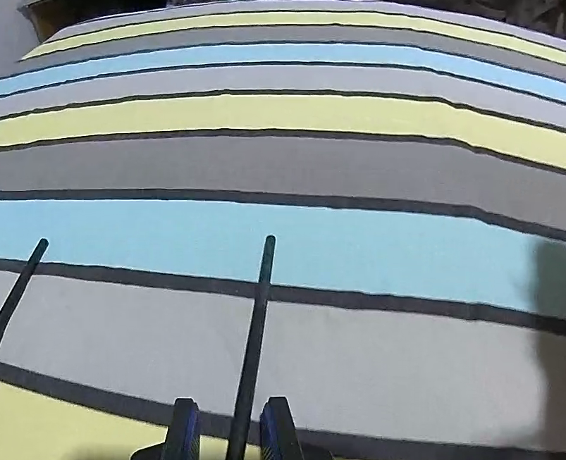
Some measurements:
Next: depth of the point at (101, 294) minus depth of the point at (353, 401). Measure in centimeters. Digits only. Answer: 3.6
Next: depth of the point at (212, 69) minus depth of the point at (493, 233). Measure in centimeters. Digits only. Answer: 13.5
Next: depth of the point at (59, 20) minus depth of the point at (344, 423). Measure in centimeters. Digits only. Answer: 107.0
How far into the scene is the point at (301, 371), counting from the camera? Measure in centimeters. Digits only. Answer: 13.2
How far are the point at (353, 401) and the point at (101, 294) from each other? Measure in centimeters. Digits only. Answer: 10.4
